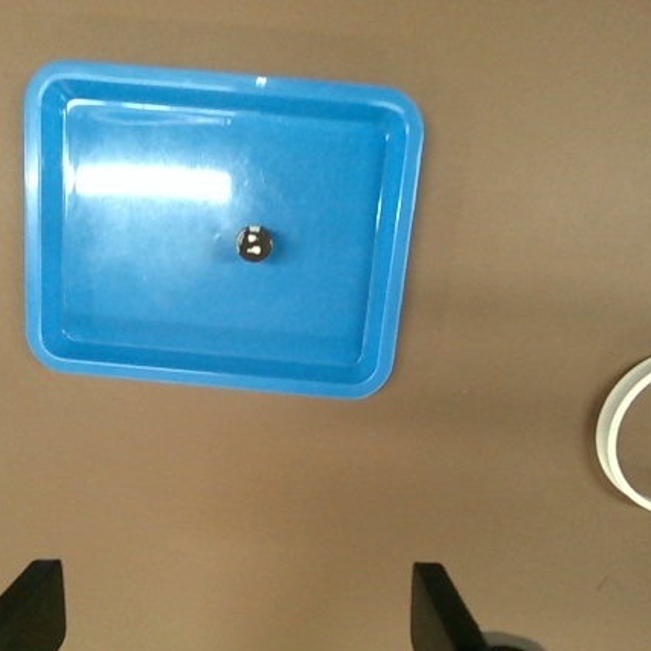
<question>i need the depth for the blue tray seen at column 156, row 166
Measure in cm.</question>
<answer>52.1 cm</answer>
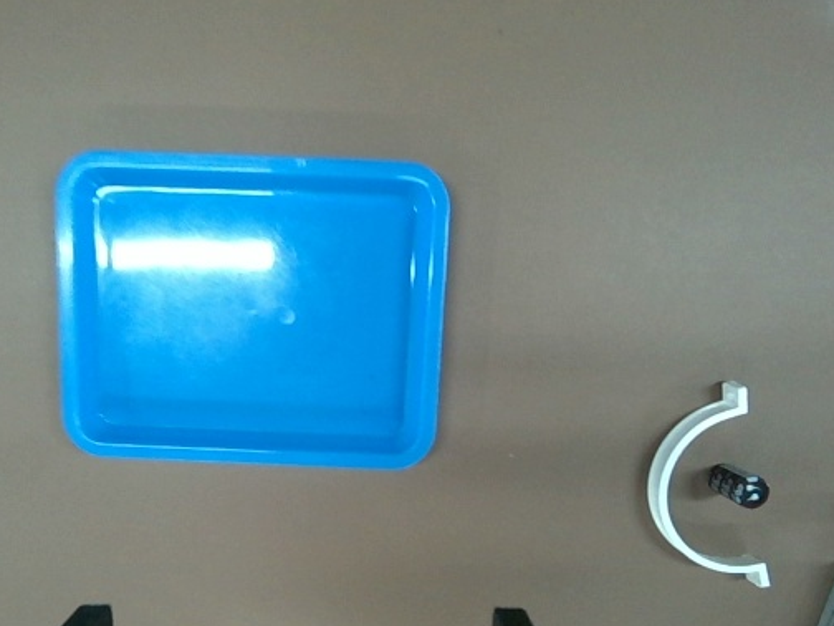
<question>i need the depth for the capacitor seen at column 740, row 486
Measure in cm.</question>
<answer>56.2 cm</answer>
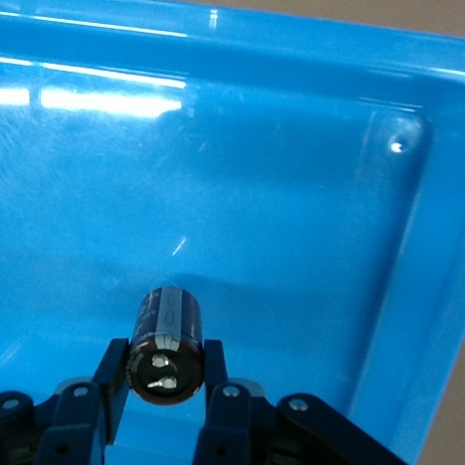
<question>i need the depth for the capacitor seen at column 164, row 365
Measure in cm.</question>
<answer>14.3 cm</answer>
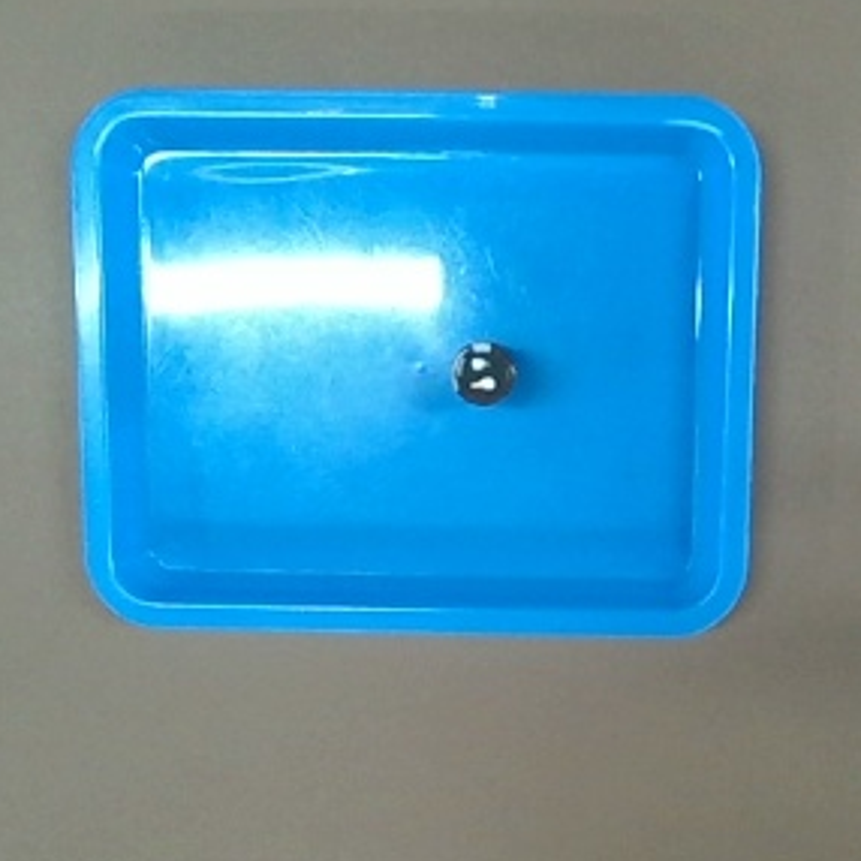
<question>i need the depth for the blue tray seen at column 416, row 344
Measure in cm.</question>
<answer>59.7 cm</answer>
